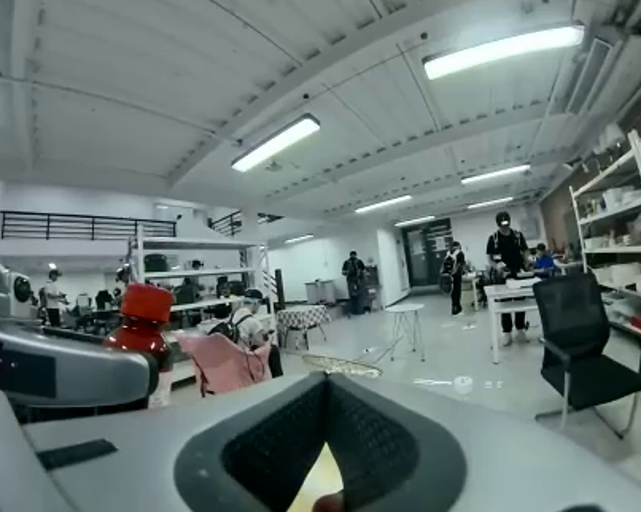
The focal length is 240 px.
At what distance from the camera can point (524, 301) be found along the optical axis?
88.13 inches

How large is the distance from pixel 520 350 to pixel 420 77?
3.188 m

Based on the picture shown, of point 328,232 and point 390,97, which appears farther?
point 328,232

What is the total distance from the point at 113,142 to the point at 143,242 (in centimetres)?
128.8

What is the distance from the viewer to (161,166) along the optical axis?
298.6 cm

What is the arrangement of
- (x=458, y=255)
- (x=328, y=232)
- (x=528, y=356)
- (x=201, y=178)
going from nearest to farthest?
(x=528, y=356)
(x=201, y=178)
(x=458, y=255)
(x=328, y=232)

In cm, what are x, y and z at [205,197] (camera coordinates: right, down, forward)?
(-203.8, -103.3, 398.6)

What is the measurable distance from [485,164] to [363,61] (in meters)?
3.619

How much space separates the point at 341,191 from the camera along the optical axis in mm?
4915

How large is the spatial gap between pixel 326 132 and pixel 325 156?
627mm

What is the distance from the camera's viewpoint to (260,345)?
2.218 metres

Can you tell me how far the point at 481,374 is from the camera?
200.7cm

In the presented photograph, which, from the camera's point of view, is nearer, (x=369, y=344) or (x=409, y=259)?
(x=369, y=344)

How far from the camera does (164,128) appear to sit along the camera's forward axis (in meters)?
2.214

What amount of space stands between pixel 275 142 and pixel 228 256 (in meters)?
4.190

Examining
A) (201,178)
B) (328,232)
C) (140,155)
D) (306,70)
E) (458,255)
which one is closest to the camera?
(306,70)

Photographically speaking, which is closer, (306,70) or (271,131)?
(306,70)

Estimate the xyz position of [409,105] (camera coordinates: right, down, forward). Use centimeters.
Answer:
(99.9, -170.5, 235.5)

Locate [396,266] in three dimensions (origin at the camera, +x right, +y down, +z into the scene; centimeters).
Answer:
(184.0, 24.8, 560.4)

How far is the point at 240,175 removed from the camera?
3.718 m

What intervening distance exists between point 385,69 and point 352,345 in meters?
3.713

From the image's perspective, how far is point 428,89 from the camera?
6.786 feet

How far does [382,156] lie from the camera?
3.397m
